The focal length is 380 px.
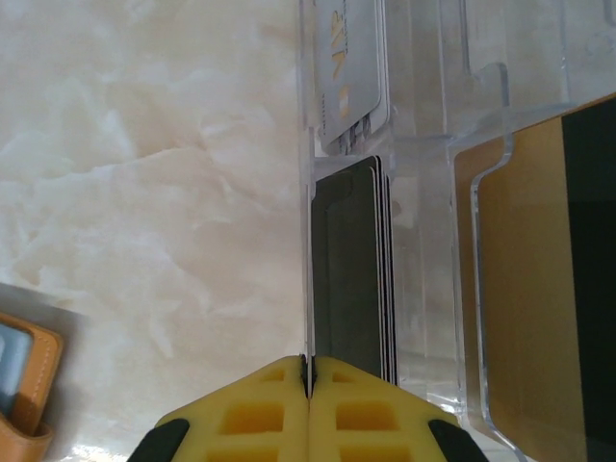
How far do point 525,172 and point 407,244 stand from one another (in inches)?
2.89

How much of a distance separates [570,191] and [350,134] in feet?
0.229

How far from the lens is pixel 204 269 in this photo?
0.169 m

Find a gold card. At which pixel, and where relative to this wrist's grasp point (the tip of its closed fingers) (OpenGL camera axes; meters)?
(520, 289), offset (0.054, 0.021, -0.004)

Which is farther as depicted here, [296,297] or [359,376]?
[296,297]

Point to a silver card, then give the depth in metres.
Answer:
(350, 68), 0.133 metres

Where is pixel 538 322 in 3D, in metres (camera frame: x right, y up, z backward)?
(0.057, -0.022, -0.093)

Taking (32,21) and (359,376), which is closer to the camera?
(359,376)

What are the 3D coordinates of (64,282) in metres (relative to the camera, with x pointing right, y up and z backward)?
(-0.111, -0.021, -0.170)

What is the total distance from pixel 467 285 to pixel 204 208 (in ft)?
0.371

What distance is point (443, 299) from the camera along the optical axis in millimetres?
164

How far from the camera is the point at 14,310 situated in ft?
0.558

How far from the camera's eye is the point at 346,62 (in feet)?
0.445

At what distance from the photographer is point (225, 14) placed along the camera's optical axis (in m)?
0.174

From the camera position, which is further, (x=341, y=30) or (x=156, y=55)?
(x=156, y=55)

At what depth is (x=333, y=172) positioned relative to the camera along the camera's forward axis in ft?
0.470

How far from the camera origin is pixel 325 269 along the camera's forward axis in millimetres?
149

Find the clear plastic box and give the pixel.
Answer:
(433, 145)

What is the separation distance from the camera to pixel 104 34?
0.575 ft

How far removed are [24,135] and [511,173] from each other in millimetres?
202
